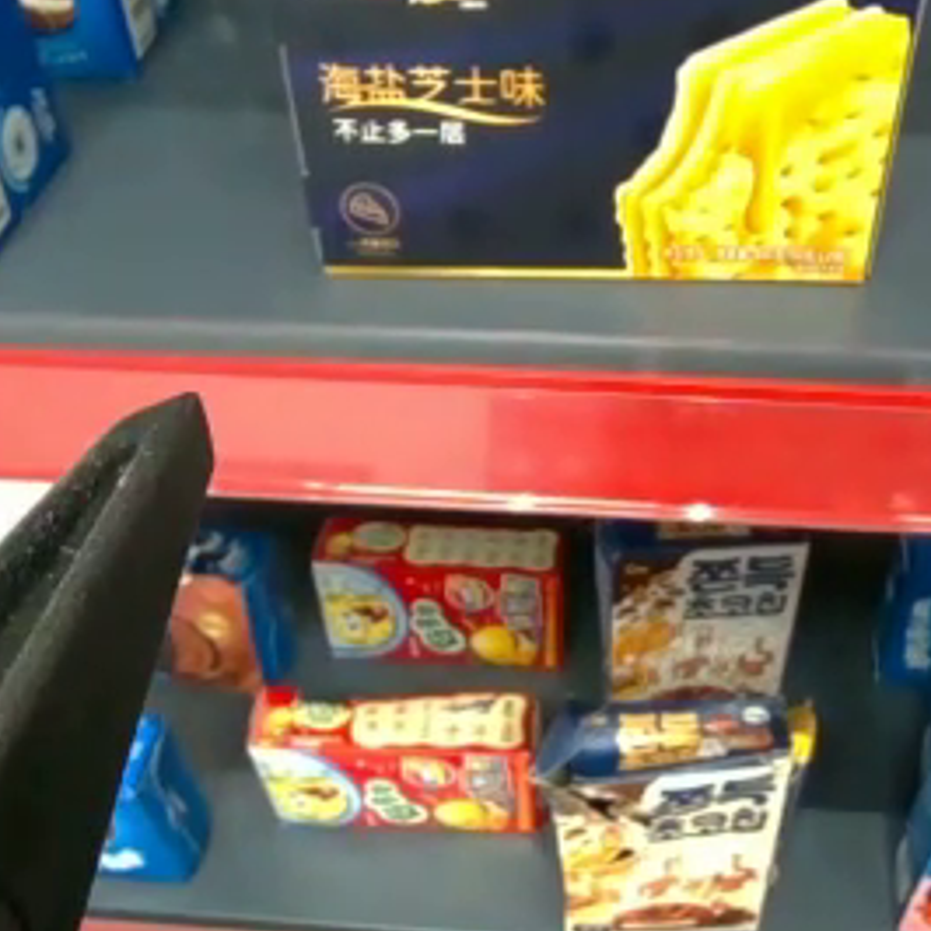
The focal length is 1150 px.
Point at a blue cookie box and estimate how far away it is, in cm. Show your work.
Pixel: (162, 824)
Edge pixels: (146, 881), (181, 749)
Size in pixels = sqrt((181 - 146)^2 + (881 - 749)^2) = 137 px
Real size ≈ 7.4 cm
Depth = focal length * real size / size in pixels = 1150 * 7.4 / 137 = 62.1 cm
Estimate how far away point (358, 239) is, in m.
0.323
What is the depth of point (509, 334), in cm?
31.0
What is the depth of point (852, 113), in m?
0.289
